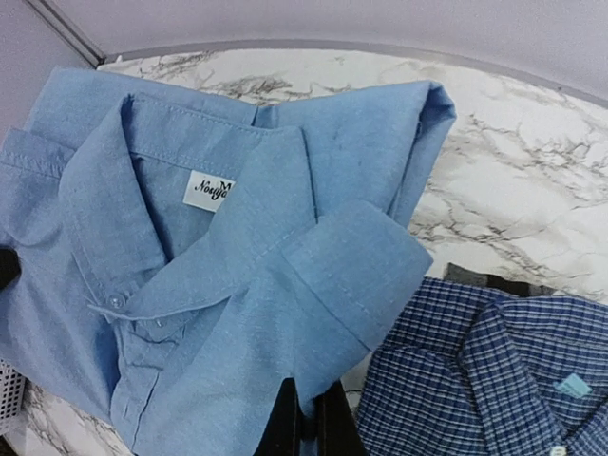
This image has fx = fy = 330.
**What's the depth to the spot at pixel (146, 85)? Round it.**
around 17 cm

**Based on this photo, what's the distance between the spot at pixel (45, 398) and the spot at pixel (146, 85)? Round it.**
around 44 cm

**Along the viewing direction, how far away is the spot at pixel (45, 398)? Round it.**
around 32 cm

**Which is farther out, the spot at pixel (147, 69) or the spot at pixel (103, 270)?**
the spot at pixel (147, 69)

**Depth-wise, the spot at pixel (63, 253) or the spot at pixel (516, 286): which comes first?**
the spot at pixel (63, 253)

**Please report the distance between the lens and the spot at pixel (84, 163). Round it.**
around 14 cm

